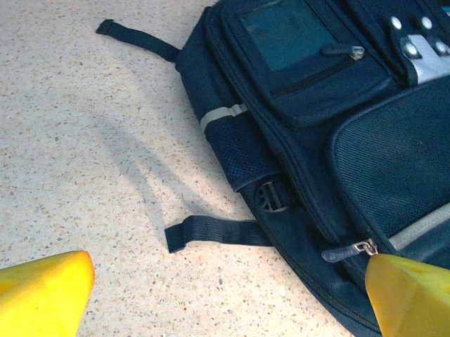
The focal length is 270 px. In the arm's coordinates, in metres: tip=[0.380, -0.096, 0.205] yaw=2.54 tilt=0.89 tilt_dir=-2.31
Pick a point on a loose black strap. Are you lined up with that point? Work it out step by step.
Loose black strap: at (211, 232)
Spot straight below the gripper: (197, 278)
Gap right in the picture: about 0.011 m
Gap up in the picture: about 0.041 m
Picture right, in the arm's axes = (cos(yaw), sin(yaw)) = (cos(2.54), sin(2.54)) = (-0.824, 0.566)
Picture up, in the arm's axes = (-sin(yaw), cos(yaw)) = (-0.566, -0.824)
Move = gap right * picture right + gap up * picture up = 0.011 * (-0.824, 0.566) + 0.041 * (-0.566, -0.824) = (-0.032, -0.028) m
New position = tip + move = (0.380, -0.096) + (-0.032, -0.028) = (0.348, -0.124) m
Length of the move = sqrt((-0.032)^2 + (-0.028)^2) = 0.043 m
Lined up (within 0.02 m)? 0.043 >= 0.02, so no
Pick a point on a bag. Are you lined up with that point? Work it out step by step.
Bag: at (316, 140)
Spot straight below the gripper: (197, 278)
Gap right in the picture: about 0.097 m
Gap up in the picture: about 0.114 m
Picture right, in the arm's axes = (cos(yaw), sin(yaw)) = (cos(2.54), sin(2.54)) = (-0.824, 0.566)
Picture up, in the arm's axes = (-sin(yaw), cos(yaw)) = (-0.566, -0.824)
Move = gap right * picture right + gap up * picture up = 0.097 * (-0.824, 0.566) + 0.114 * (-0.566, -0.824) = (-0.144, -0.039) m
New position = tip + move = (0.380, -0.096) + (-0.144, -0.039) = (0.236, -0.135) m
Length of the move = sqrt((-0.144)^2 + (-0.039)^2) = 0.149 m
Lined up (within 0.02 m)? 0.149 >= 0.02, so no
